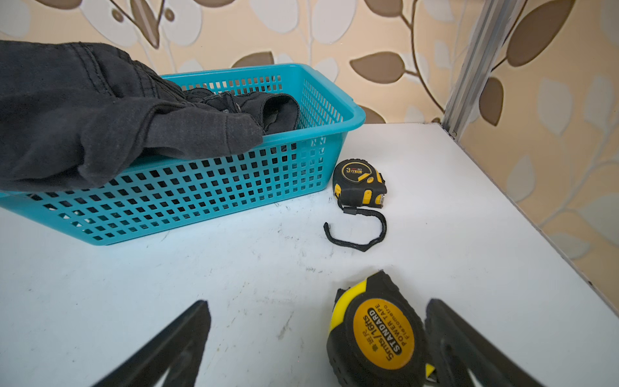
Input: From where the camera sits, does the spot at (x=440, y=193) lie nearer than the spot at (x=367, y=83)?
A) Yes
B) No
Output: A
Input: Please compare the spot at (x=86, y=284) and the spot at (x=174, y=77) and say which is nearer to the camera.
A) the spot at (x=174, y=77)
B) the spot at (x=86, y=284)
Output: B
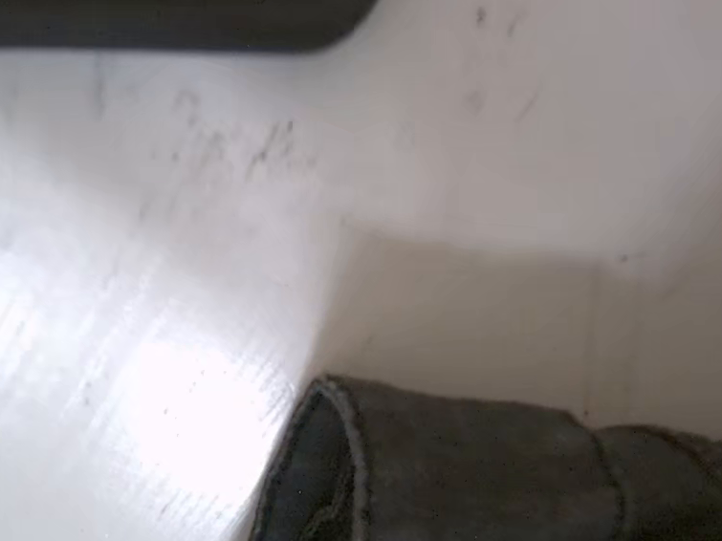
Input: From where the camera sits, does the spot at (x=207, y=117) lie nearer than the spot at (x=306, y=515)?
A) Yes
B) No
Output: A
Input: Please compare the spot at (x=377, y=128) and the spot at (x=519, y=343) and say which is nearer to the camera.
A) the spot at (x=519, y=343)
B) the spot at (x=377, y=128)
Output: B
